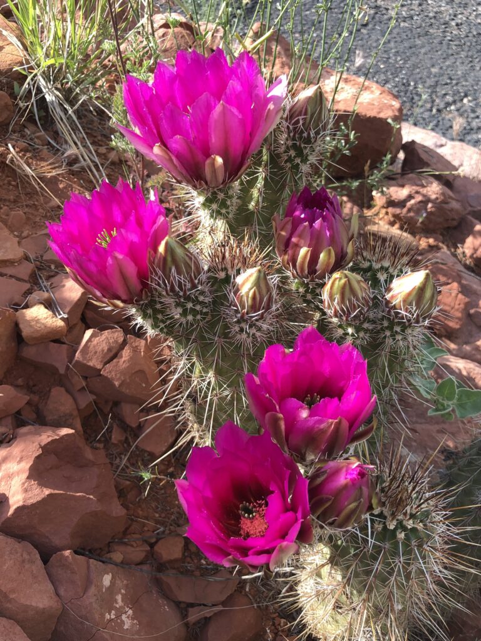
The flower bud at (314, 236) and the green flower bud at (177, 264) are 3.0 in apart.
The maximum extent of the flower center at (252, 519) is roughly 0.7 in.
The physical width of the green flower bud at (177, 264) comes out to 0.8 in.
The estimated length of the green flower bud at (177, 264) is 1.1 in.
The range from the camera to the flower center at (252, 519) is 18.0 in.
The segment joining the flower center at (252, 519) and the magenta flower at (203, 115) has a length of 7.9 in.
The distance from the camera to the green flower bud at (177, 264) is 19.5 in.
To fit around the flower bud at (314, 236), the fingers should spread 1.7 in.
